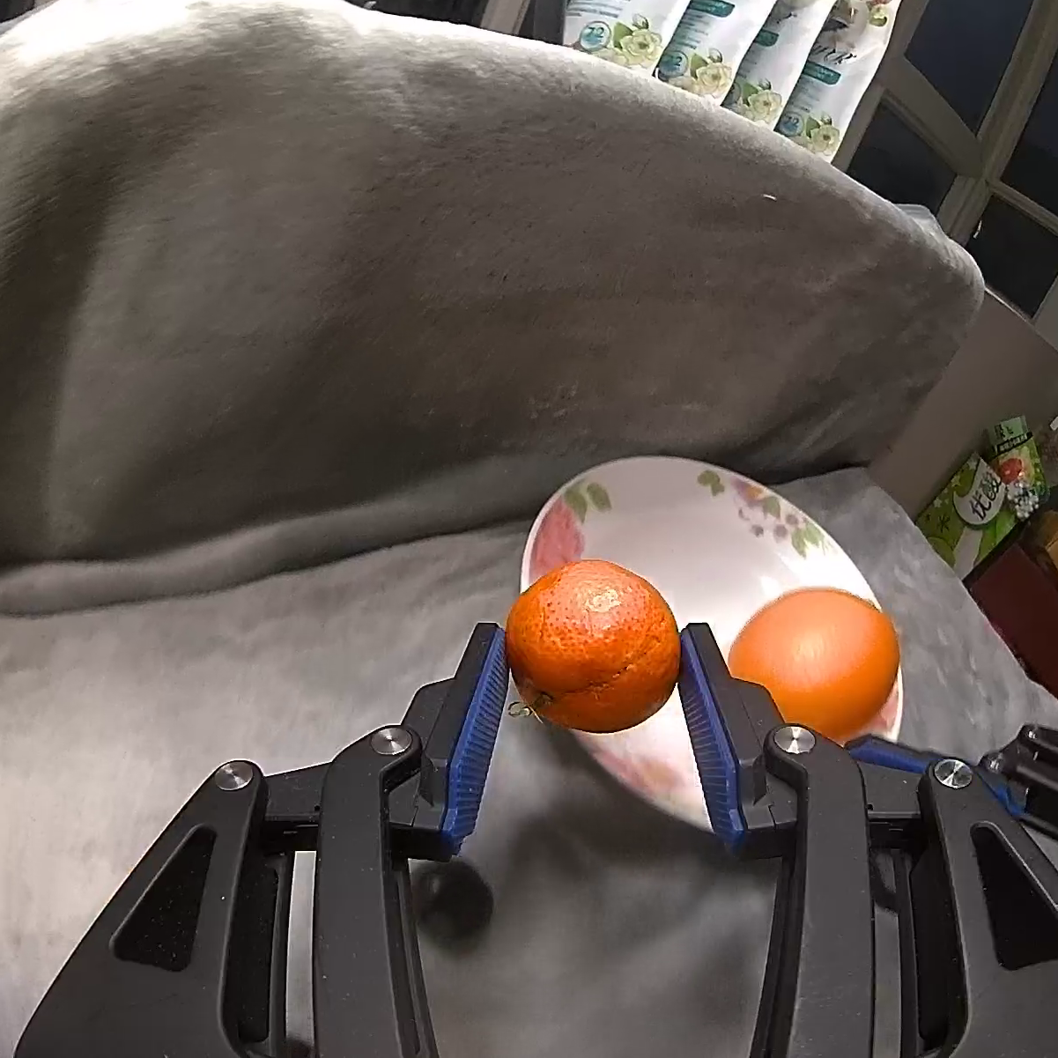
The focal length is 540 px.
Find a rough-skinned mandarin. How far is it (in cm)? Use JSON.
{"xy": [593, 658], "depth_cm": 10.3}
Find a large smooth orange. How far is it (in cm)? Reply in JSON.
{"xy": [816, 662], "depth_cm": 16.8}
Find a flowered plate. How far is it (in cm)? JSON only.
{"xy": [648, 504], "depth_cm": 25.4}
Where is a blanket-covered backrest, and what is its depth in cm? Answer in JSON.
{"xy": [340, 266], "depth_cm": 12.2}
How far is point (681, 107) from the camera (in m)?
0.14
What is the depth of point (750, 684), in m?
0.09
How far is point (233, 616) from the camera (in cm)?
16.6
